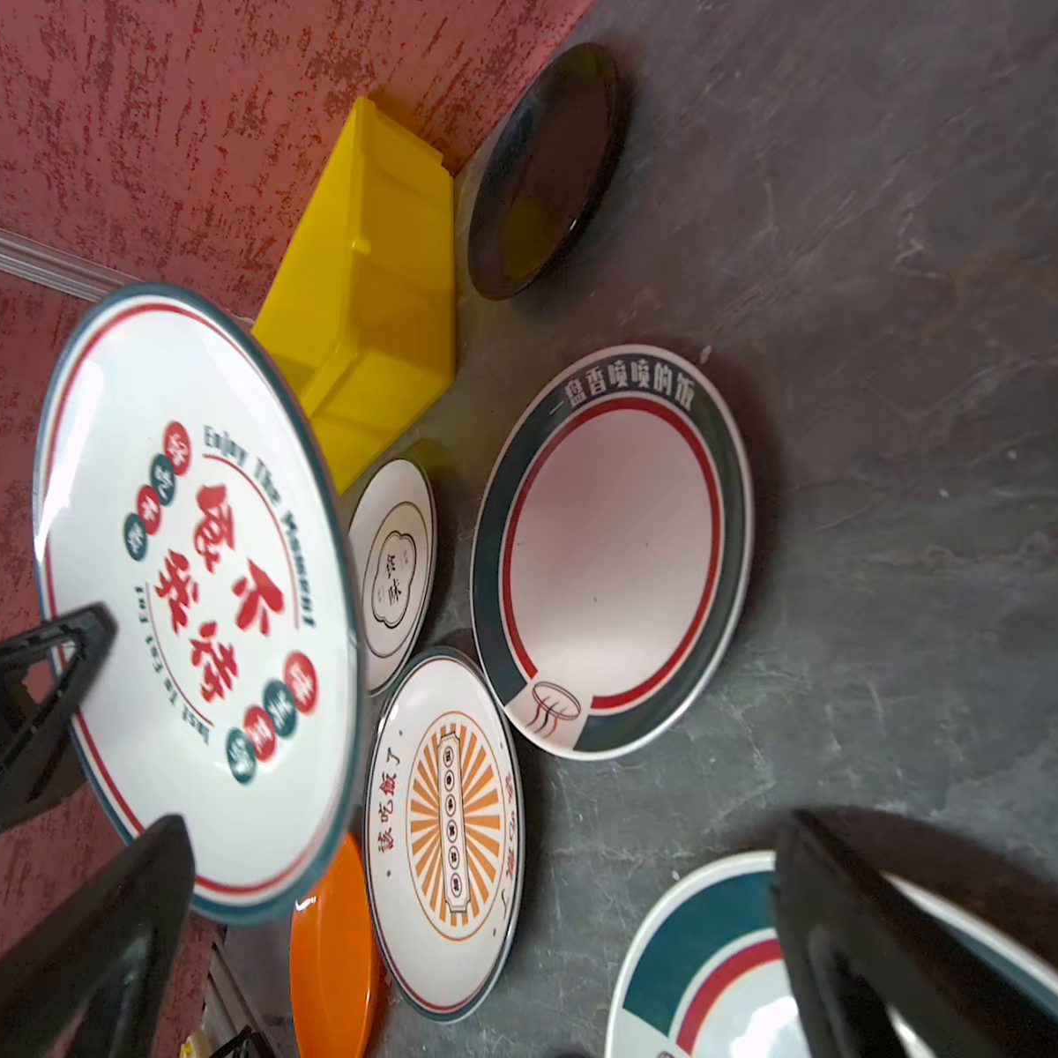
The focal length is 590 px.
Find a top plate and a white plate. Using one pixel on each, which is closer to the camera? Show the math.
Top plate: at (704, 997), depth ≈ 20.5 cm
White plate: at (392, 526), depth ≈ 49.9 cm
Comparison: 20.5 < 49.9
Closer to the camera: top plate
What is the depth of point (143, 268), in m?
0.76
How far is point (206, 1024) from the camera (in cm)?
67.4
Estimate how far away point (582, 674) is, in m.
0.29
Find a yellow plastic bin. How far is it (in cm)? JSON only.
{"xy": [357, 314], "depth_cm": 41.4}
